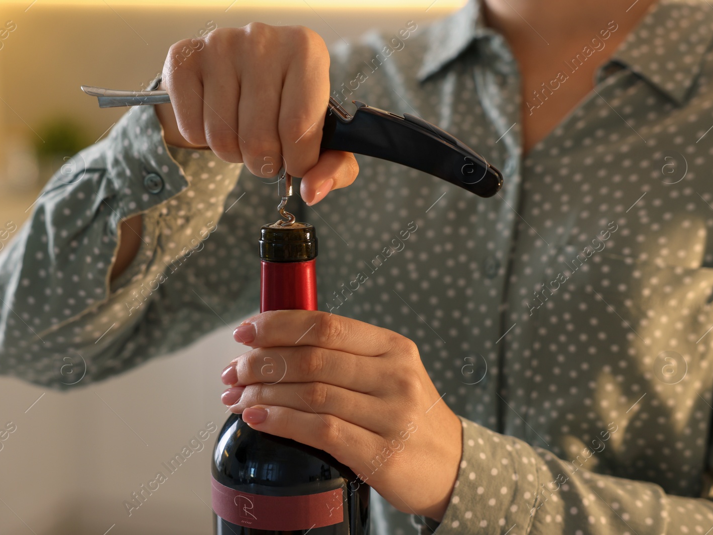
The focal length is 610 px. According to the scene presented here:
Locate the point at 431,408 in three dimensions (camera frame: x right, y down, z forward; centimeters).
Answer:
(5, 10, 41)

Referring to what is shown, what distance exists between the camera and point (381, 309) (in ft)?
2.21

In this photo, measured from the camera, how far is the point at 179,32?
1448 millimetres

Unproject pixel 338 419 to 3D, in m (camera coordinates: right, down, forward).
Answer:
(-0.01, 0.09, 0.37)

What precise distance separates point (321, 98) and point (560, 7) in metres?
0.42

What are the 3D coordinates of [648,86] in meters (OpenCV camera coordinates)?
(0.30, -0.18, 0.61)

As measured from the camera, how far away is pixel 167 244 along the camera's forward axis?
554 millimetres

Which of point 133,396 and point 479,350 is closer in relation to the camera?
point 479,350

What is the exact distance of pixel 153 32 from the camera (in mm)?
1475

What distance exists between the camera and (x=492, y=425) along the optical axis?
0.64 meters

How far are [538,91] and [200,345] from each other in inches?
41.8

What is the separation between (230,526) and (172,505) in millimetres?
1353

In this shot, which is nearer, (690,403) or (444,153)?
(444,153)

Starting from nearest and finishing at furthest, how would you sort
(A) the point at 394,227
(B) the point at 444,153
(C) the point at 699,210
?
(B) the point at 444,153
(C) the point at 699,210
(A) the point at 394,227

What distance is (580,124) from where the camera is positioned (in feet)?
2.01

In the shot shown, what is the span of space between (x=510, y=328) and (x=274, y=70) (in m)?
0.38

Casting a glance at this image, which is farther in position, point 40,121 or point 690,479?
point 40,121

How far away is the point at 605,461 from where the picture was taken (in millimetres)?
614

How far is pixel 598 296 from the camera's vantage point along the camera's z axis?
0.59m

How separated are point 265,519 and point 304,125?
225 mm

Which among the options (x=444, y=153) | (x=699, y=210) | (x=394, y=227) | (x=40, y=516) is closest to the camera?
(x=444, y=153)

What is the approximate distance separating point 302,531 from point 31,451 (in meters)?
1.36

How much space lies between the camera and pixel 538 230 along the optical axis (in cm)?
62
